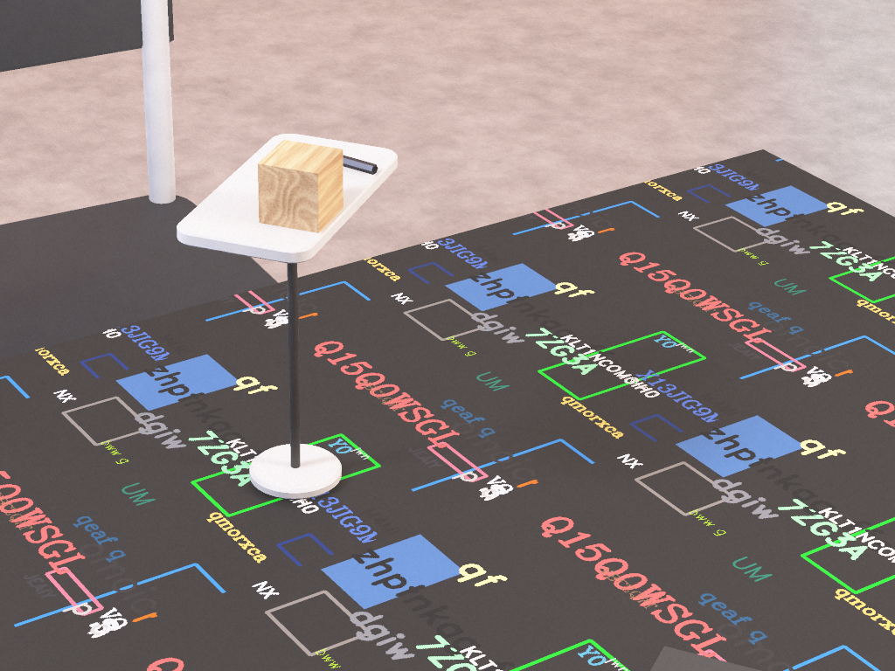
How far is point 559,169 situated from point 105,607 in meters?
2.379

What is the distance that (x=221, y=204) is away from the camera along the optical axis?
128.7cm

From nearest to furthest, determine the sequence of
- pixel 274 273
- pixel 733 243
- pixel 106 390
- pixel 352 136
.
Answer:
pixel 106 390, pixel 733 243, pixel 274 273, pixel 352 136

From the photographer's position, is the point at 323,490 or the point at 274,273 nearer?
the point at 323,490

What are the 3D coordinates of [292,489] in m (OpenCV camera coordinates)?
(-0.095, 0.094, 1.374)

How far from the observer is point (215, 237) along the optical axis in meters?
1.250

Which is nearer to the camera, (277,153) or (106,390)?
(277,153)

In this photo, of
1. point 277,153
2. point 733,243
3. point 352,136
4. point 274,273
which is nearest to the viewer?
point 277,153

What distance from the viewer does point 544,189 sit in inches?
138.44

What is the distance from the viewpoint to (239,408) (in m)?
1.475

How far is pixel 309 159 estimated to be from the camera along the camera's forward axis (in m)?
1.256

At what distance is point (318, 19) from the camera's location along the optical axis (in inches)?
164.14

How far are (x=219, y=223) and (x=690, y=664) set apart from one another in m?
0.359

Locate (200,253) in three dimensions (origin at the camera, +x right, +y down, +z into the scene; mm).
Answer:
(-248, -82, 2252)

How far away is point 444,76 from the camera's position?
3.929m

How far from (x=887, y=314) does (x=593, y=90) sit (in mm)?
2312

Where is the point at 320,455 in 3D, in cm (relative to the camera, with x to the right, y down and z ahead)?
(-8.0, 7.5, 140.9)

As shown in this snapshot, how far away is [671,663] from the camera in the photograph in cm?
117.5

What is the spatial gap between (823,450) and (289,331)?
0.357m

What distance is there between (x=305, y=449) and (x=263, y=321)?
0.625ft

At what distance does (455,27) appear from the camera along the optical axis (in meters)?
4.145

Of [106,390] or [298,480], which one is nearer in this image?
[298,480]

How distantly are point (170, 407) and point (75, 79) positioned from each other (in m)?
2.506
